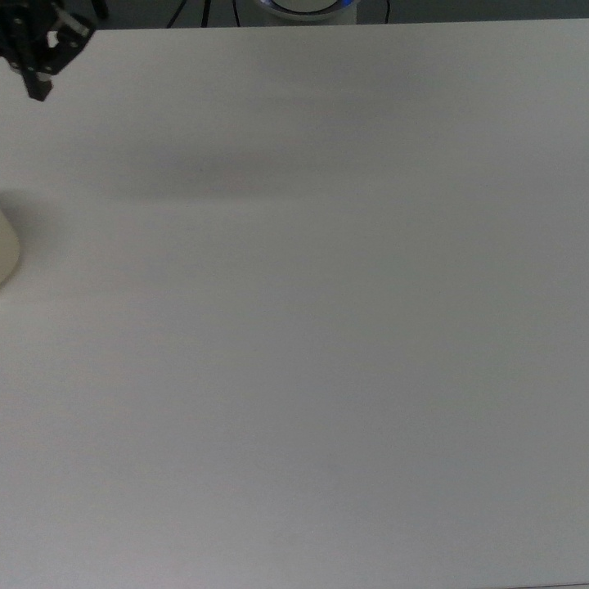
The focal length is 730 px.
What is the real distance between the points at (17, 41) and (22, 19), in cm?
2.8
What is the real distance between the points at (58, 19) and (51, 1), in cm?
1.5
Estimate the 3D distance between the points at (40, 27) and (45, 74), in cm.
6.5
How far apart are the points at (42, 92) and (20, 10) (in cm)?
9.9
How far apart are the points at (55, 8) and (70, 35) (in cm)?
2.3
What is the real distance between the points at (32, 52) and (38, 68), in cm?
2.2
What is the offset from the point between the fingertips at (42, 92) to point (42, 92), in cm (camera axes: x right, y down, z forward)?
0.6, 0.3, -1.1
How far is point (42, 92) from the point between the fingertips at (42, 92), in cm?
1.3
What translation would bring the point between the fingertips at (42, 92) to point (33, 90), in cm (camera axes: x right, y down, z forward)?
-0.1, 0.3, -1.5
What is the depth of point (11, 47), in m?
0.613
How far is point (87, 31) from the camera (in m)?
0.600
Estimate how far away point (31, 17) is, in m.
0.581
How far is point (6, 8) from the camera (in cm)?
57.9
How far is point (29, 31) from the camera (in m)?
0.592
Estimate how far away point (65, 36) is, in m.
0.599
